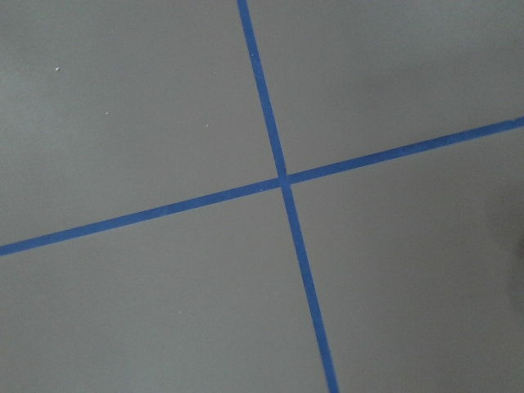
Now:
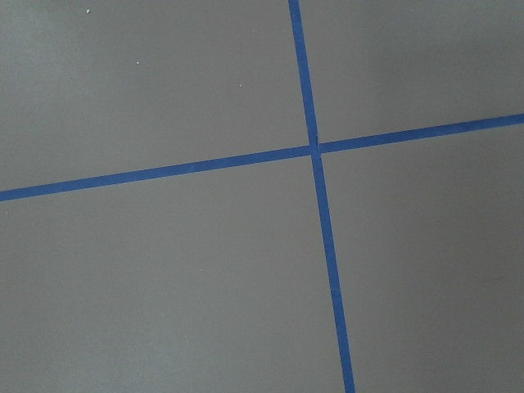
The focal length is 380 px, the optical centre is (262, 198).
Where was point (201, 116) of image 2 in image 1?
[171, 159]
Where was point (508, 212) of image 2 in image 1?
[482, 225]
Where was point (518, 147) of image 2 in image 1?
[484, 160]
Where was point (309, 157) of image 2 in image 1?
[279, 189]
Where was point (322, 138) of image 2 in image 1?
[290, 169]
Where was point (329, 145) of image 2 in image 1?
[297, 175]
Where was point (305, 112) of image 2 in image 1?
[271, 145]
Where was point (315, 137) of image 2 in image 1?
[283, 169]
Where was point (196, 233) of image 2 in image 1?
[174, 274]
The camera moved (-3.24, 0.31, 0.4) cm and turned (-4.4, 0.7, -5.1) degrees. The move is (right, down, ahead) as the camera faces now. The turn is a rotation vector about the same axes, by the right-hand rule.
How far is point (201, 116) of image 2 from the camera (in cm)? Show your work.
Same point in image 1: (171, 159)
Lens distortion: small
With the camera's turn undone = (171, 159) rotated by (4.4, -0.7, 5.1) degrees = (170, 121)
Disparity in x = 170 − 201 = -31 px
Pixels from centre = 170 − 262 = -92 px
Depth = (focal length × move right − pixels from centre × move ahead) ÷ disparity = (380 × (-3.24) − (-92) × 0.4) ÷ (-31) = (-1231.2 − (-36.8)) ÷ (-31) = -1194.4 ÷ (-31) = 38.5 cm
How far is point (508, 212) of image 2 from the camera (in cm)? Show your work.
Same point in image 1: (482, 225)
Lens distortion: small
With the camera's turn undone = (482, 225) rotated by (4.4, -0.7, 5.1) degrees = (473, 215)
Disparity in x = 473 − 508 = -35 px
Pixels from centre = 473 − 262 = 211 px
Depth = (focal length × move right − pixels from centre × move ahead) ÷ disparity = (380 × (-3.24) − 211 × 0.4) ÷ (-35) = (-1231.2 − 84.4) ÷ (-35) = -1315.6 ÷ (-35) = 37.6 cm
